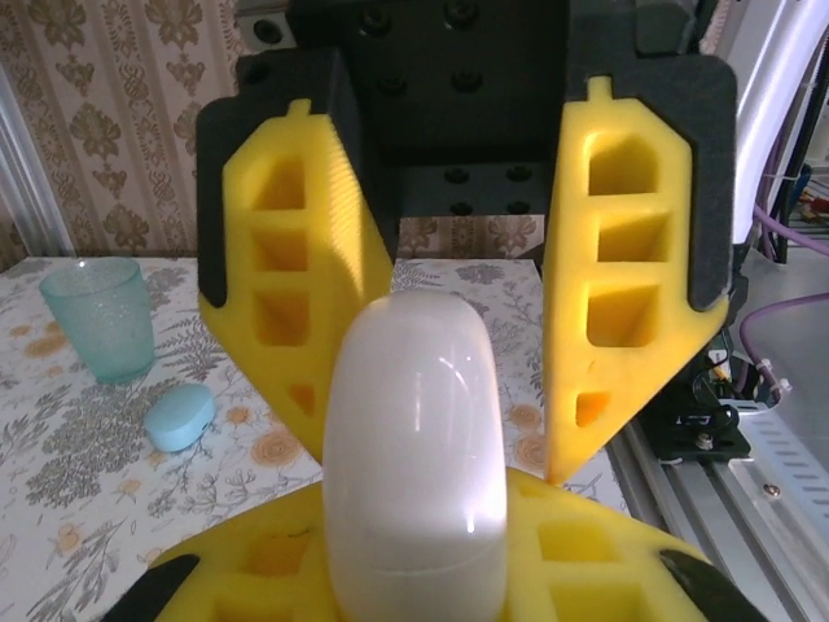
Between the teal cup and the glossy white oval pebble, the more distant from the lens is the teal cup.
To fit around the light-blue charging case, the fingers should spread 5.8 centimetres.
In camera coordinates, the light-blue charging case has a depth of 38.7 centimetres.
